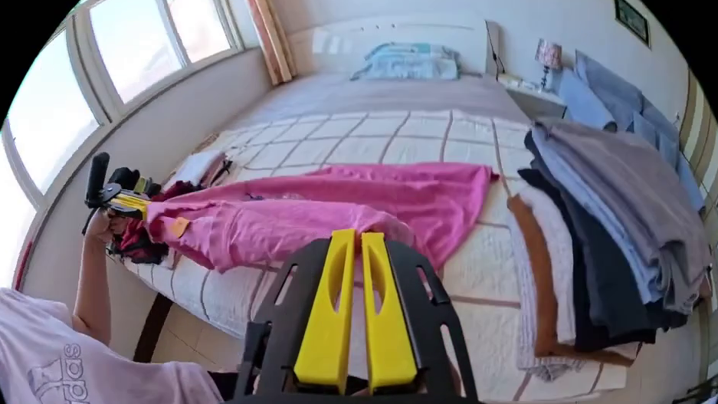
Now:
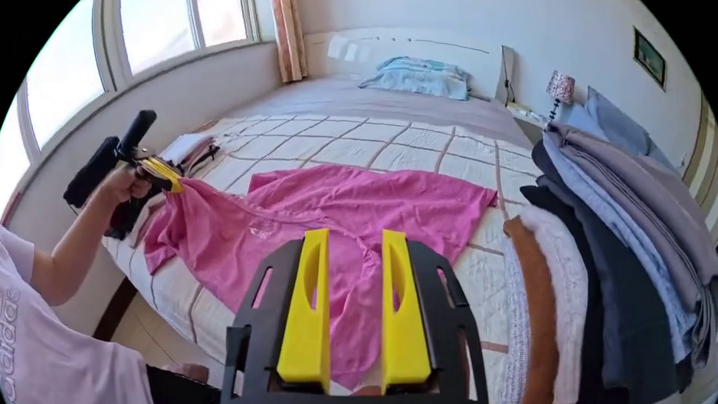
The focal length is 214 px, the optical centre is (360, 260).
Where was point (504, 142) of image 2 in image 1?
[500, 119]
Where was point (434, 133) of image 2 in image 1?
[433, 119]
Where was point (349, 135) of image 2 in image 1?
[354, 133]
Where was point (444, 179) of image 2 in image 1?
[449, 166]
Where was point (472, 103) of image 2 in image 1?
[464, 81]
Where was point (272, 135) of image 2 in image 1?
[281, 142]
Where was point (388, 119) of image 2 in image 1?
[386, 111]
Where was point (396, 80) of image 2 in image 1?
[386, 68]
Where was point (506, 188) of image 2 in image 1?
[506, 166]
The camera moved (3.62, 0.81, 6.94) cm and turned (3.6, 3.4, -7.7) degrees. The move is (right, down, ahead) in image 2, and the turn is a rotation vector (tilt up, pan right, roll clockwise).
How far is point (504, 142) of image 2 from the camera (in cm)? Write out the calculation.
In image 1: (500, 119)
Lens distortion: too large to triangulate
Depth by eye ≈ 66.8 cm
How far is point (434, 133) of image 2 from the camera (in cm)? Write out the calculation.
In image 1: (433, 119)
Lens distortion: too large to triangulate
Depth by eye ≈ 68.2 cm
